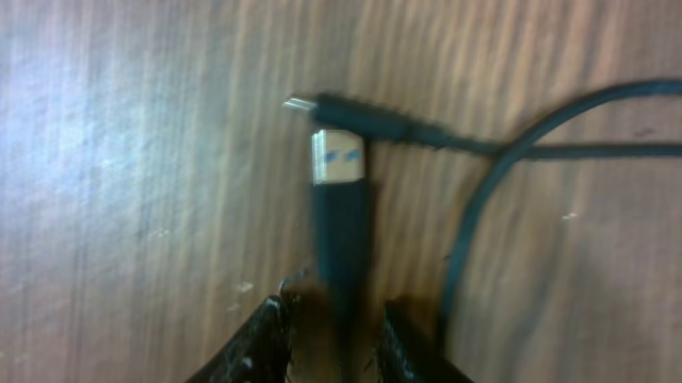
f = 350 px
In the image seen by the wrist camera, must the arm shift upward or downward to aim at the small connector located at (337, 144)? Use a full sentence. For pointing at the small connector located at (337, 144), the required shift in the wrist image is up.
I need the approach-axis distance from the fingertips to the small connector located at (337, 144). Use a full sentence. Measured along the approach axis, the fingertips are short of the small connector located at (337, 144) by 1.7 centimeters.
